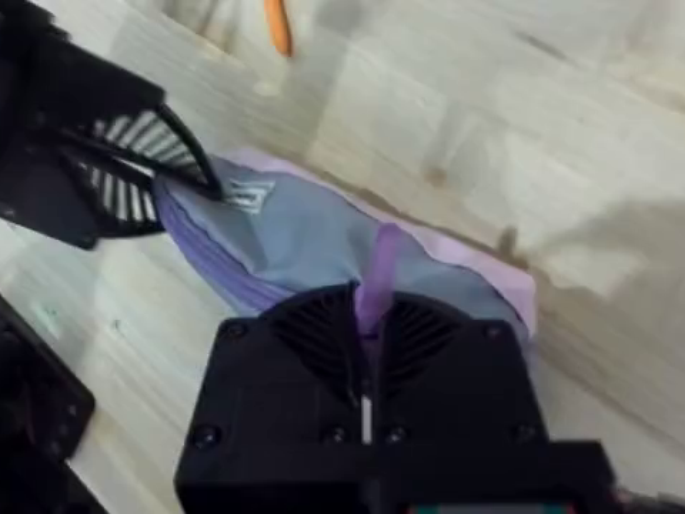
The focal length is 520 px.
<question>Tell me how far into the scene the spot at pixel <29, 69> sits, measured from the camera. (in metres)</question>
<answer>Roughly 0.232m.</answer>
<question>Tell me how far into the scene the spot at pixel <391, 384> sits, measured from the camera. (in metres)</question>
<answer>Roughly 0.152m.</answer>
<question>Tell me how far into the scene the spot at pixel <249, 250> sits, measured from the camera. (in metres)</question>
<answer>Roughly 0.250m.</answer>
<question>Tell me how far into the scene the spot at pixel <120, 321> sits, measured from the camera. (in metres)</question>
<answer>Roughly 0.414m.</answer>
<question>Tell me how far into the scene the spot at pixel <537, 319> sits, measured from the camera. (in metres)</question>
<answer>Roughly 0.275m.</answer>
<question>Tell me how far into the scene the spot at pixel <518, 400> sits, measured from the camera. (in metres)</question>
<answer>Roughly 0.138m.</answer>
